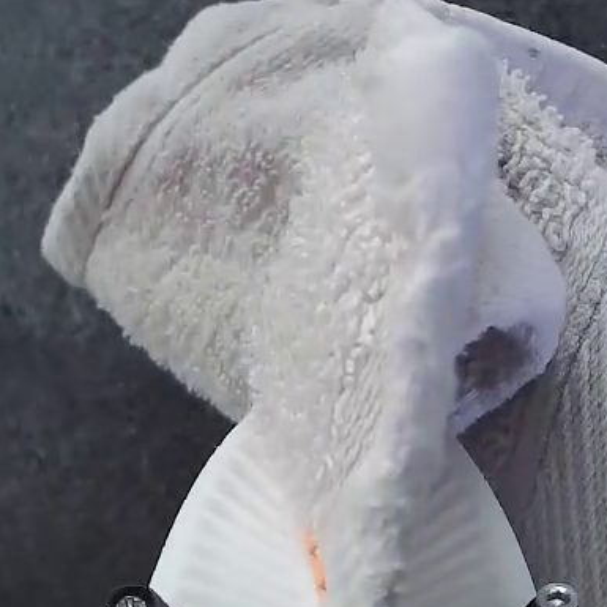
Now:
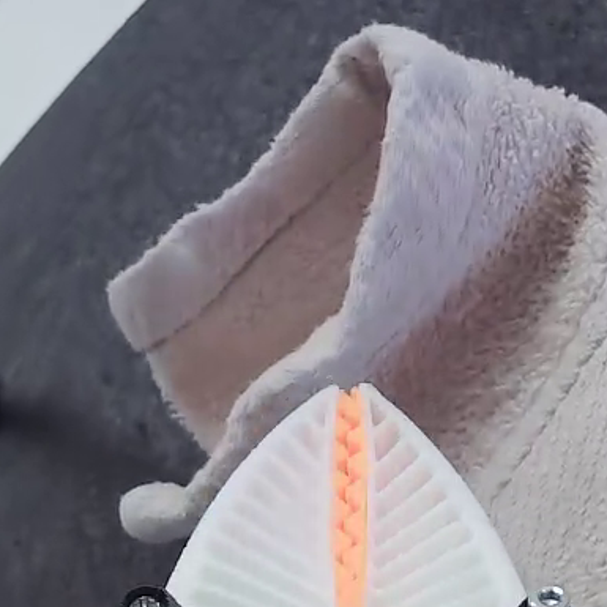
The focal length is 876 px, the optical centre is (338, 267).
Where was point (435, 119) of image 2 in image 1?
moved
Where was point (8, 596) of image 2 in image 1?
out of view
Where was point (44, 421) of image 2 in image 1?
out of view
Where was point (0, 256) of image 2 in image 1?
out of view
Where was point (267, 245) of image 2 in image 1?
moved
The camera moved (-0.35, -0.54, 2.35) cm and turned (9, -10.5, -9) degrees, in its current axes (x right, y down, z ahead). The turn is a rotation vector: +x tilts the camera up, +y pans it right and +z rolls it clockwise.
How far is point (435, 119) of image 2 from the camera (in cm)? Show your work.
Match in image 1: it moved, so can't triangulate
Estimated depth ≈ 12.7 cm
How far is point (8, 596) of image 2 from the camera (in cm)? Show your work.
Match in image 1: out of view, so can't triangulate
Estimated depth ≈ 24.8 cm
